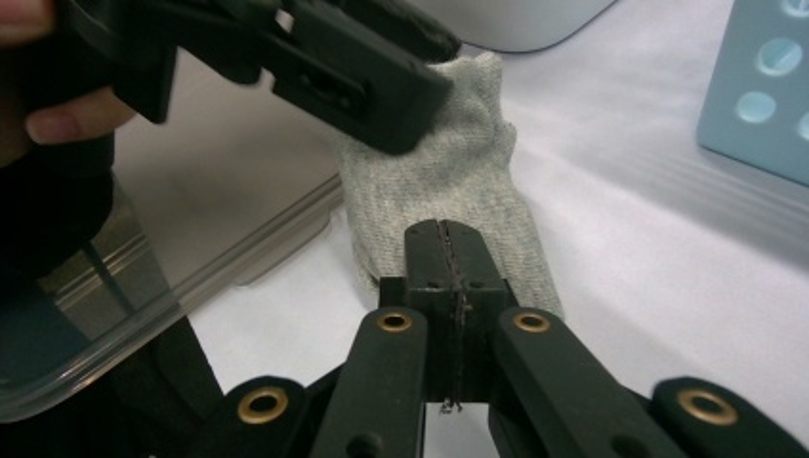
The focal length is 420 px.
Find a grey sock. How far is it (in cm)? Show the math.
Location: (445, 182)
Edge pixels: (350, 224), (513, 185)
Size in the image = √((513 - 350)² + (224 - 185)²) = 168 px
Physical size ≈ 4.3 cm
Depth = focal length × physical size / size in the image = 420 × 4.3 / 168 = 10.8 cm
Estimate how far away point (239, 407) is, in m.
0.053
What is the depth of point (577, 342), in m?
0.062
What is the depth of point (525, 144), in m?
0.161
